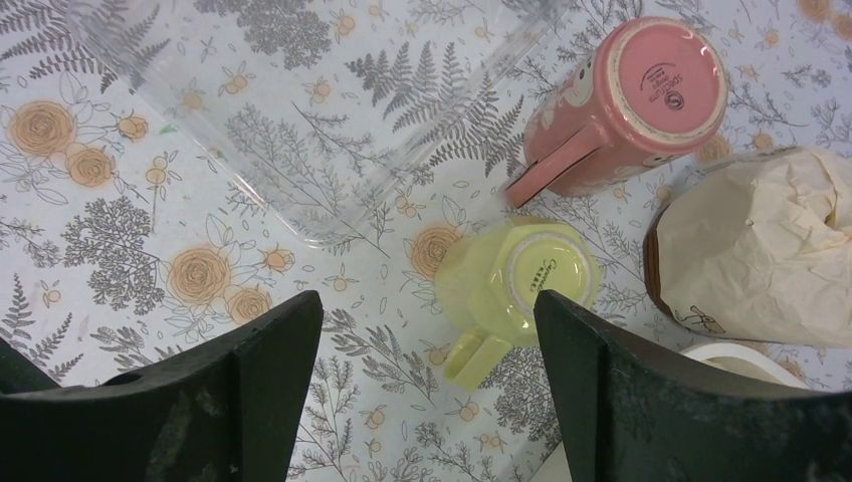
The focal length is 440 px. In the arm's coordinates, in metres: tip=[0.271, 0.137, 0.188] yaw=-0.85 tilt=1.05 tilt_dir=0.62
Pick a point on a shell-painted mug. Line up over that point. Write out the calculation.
Shell-painted mug: at (631, 114)
Where the gripper would land: (391, 310)
Offset right in the image ≈ 0.124 m
Offset up in the image ≈ 0.105 m
Image right, in the arm's axes = (cos(yaw), sin(yaw)) = (cos(-0.85), sin(-0.85)) = (0.660, -0.751)
Image up, in the arm's axes = (-sin(yaw), cos(yaw)) = (0.751, 0.660)
Move = offset right × image right + offset up × image up = 0.124 × (0.660, -0.751) + 0.105 × (0.751, 0.660) = (0.161, -0.024) m
Goal = tip + move = (0.271, 0.137) + (0.161, -0.024) = (0.432, 0.113) m
Distance to move = √(0.161² + (-0.024)²) = 0.163 m
Lined up to begin with (within 0.02 m)? 0.163 ≥ 0.02, so no
